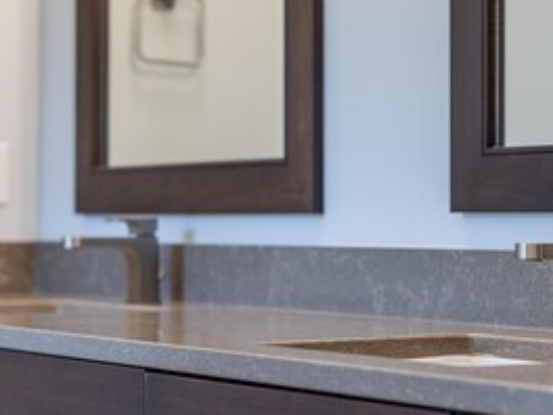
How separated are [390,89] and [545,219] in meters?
0.36

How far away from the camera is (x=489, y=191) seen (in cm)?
221

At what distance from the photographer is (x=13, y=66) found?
3.26 meters

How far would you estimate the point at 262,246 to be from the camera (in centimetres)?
266

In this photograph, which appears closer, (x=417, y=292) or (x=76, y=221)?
(x=417, y=292)

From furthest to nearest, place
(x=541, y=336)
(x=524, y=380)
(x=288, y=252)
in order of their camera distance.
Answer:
(x=288, y=252), (x=541, y=336), (x=524, y=380)

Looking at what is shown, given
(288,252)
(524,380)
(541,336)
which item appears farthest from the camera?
(288,252)

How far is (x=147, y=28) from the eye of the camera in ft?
9.89

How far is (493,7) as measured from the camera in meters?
2.24

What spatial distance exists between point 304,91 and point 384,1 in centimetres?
21

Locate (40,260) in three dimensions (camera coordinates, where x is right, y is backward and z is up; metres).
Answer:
(-0.43, -3.24, -0.10)

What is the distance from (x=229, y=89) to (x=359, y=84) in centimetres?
36

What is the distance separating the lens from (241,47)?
2753 mm

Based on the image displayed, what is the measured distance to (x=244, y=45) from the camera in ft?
9.01

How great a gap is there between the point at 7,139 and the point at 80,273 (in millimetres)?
307

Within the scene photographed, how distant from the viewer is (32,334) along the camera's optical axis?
2196mm

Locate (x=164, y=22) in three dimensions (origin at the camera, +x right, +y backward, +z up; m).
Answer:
(-0.19, -2.98, 0.31)

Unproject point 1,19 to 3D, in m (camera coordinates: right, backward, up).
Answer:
(-0.50, -3.25, 0.34)

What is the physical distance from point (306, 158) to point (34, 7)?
0.91 meters

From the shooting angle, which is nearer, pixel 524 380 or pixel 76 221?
pixel 524 380

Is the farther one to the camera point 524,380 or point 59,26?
point 59,26

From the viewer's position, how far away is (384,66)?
243 centimetres

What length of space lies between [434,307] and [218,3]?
747 millimetres
